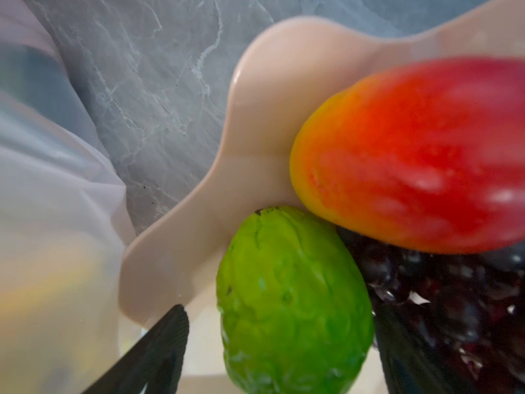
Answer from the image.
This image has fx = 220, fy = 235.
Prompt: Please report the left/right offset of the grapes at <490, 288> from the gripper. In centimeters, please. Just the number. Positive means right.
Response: 8

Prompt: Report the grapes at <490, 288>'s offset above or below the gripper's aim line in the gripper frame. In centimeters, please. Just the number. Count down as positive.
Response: -2

